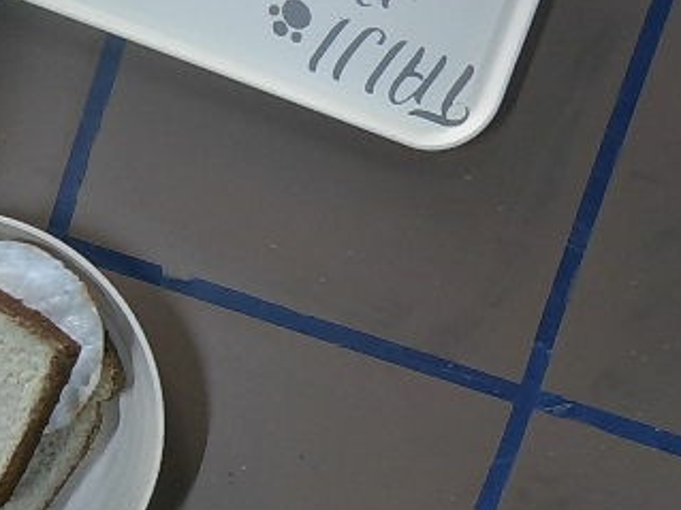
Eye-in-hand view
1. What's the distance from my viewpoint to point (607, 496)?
roughly 47.8 cm
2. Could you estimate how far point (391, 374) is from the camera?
roughly 48.6 cm
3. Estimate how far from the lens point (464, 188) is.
roughly 48.4 cm
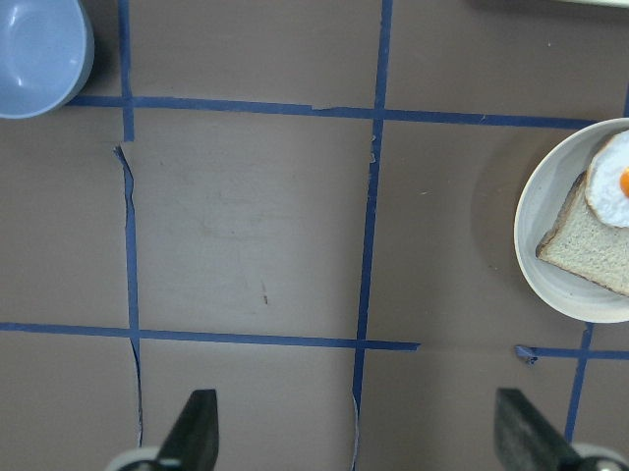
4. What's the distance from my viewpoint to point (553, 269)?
roughly 46.2 cm
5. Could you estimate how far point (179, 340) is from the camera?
roughly 48.4 cm
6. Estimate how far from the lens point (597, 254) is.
roughly 44.7 cm
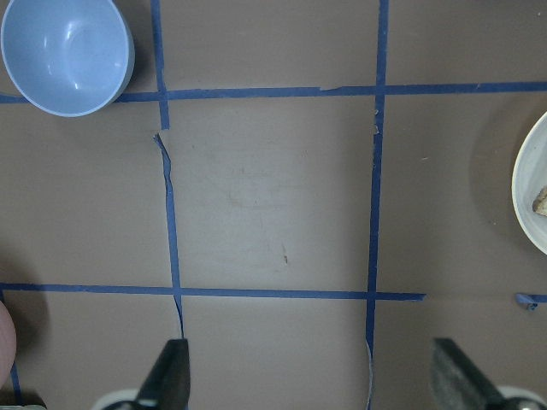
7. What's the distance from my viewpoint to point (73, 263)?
roughly 50.1 cm
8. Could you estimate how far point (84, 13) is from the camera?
roughly 42.3 cm
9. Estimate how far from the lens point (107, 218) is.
roughly 48.3 cm
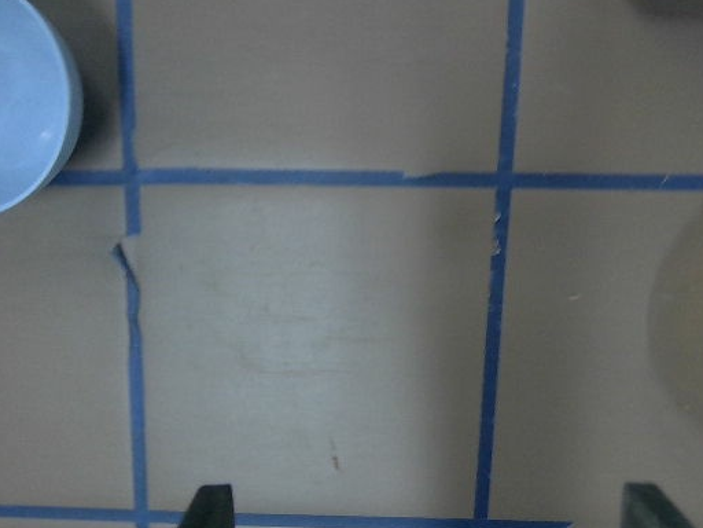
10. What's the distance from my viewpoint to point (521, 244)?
roughly 38.4 cm
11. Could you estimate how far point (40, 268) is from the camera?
roughly 38.0 cm
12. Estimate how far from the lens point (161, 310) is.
roughly 38.5 cm
